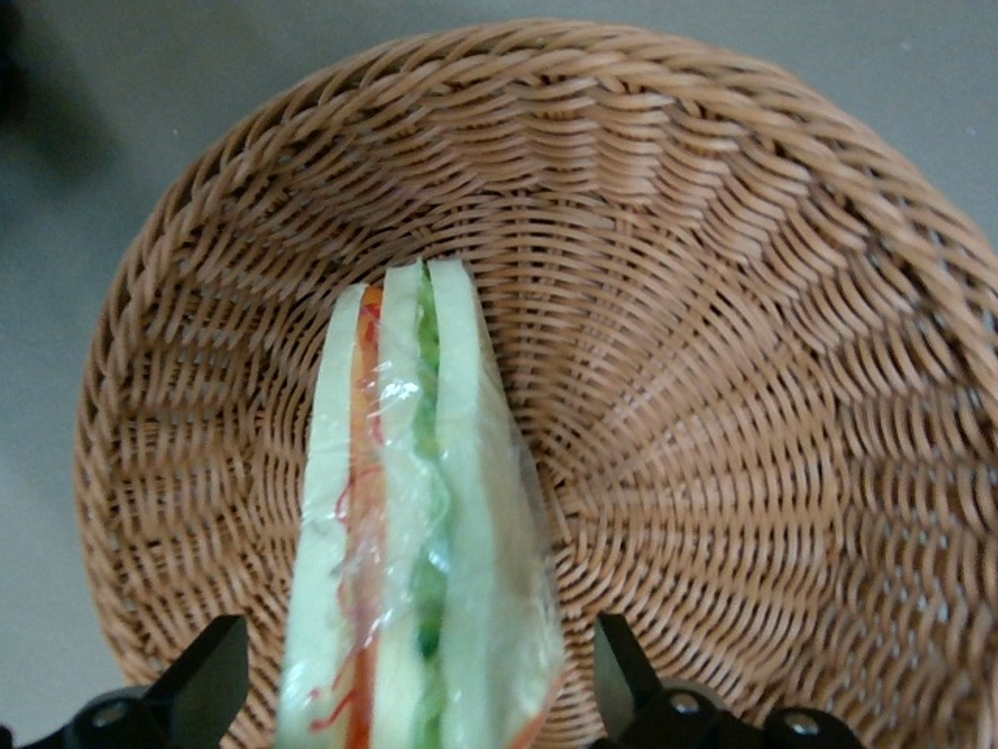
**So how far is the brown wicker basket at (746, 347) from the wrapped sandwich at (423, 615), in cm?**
13 cm.

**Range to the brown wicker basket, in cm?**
19 cm.

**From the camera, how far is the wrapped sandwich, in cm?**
14 cm.

